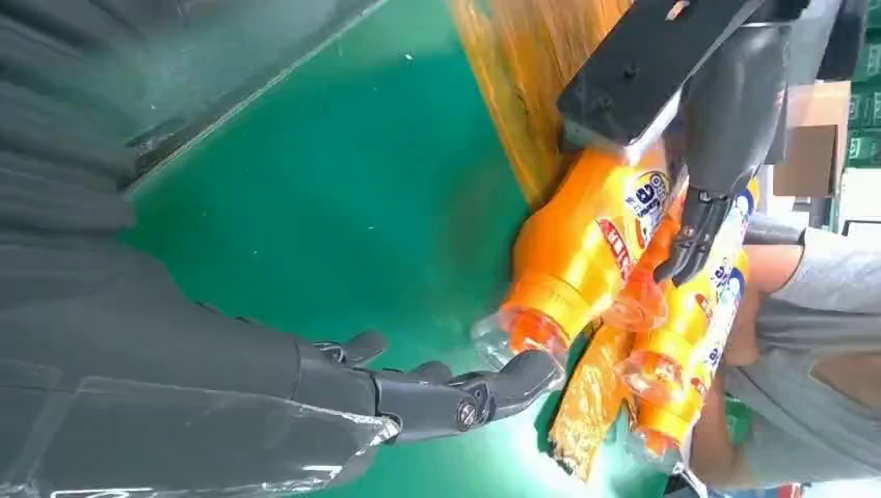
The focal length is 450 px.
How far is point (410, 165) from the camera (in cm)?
24.5
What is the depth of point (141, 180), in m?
0.154
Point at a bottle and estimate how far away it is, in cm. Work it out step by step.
Pixel: (585, 236)
Edges: (524, 225), (623, 284)
Size in the image = sqrt((623 - 524)**2 + (284 - 225)**2) = 115 px
Physical size ~ 7.6 cm
Depth = focal length * physical size / size in the image = 450 * 7.6 / 115 = 29.7 cm
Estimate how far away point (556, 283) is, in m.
0.273
